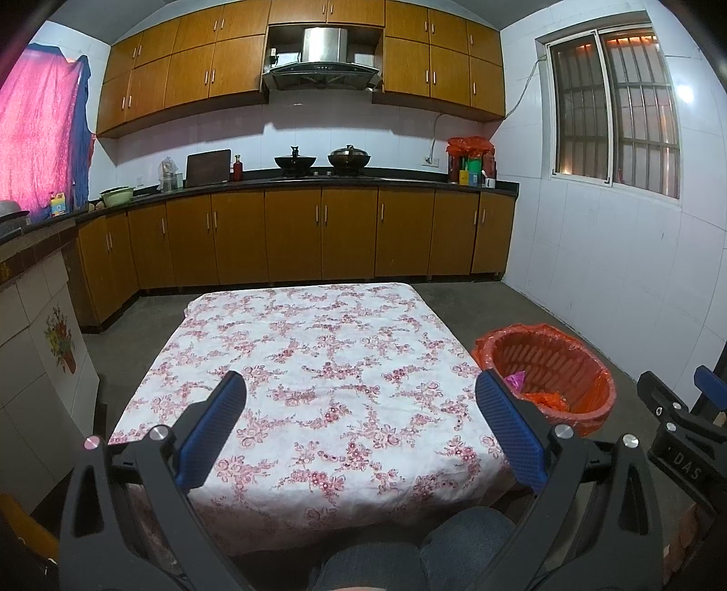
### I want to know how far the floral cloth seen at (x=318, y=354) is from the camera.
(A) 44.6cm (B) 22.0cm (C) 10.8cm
A

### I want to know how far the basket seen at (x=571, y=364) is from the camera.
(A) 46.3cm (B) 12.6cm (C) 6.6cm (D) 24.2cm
A

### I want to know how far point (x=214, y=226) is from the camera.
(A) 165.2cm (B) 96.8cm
A

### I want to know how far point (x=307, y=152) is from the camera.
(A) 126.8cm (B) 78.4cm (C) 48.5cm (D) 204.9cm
D

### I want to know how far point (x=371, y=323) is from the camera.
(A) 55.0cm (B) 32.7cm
A

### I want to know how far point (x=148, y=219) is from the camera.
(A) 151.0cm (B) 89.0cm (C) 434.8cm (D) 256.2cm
A

